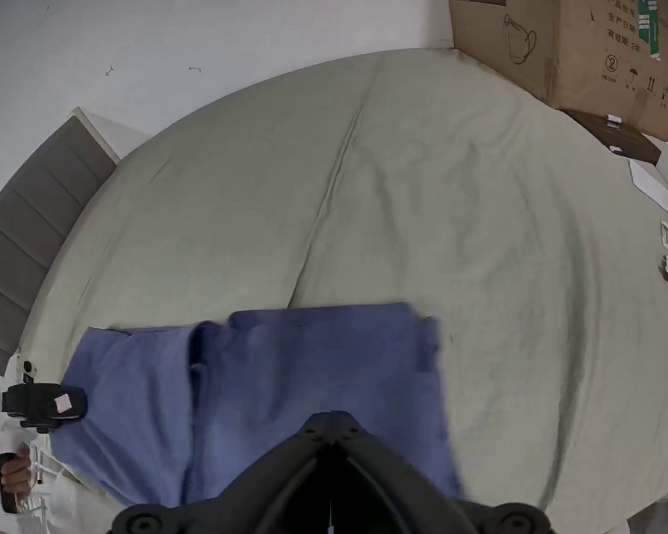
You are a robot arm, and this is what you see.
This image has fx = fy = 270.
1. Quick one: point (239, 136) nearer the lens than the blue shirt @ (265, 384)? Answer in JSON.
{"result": false}
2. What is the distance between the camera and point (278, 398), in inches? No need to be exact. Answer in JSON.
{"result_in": 6}
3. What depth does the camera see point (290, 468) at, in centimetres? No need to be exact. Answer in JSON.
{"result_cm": 6}
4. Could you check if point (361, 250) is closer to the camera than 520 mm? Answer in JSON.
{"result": true}
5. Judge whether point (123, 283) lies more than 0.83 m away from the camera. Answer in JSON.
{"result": false}
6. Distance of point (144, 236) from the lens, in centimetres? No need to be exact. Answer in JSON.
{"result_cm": 39}
